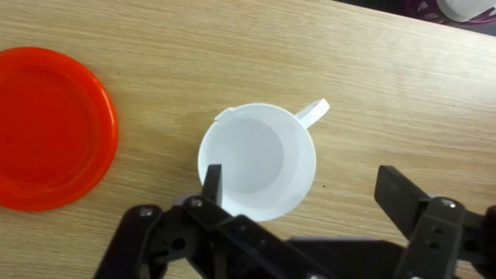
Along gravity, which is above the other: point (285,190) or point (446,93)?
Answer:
point (285,190)
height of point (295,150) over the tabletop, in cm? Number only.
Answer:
8
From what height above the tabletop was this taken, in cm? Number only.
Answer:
26
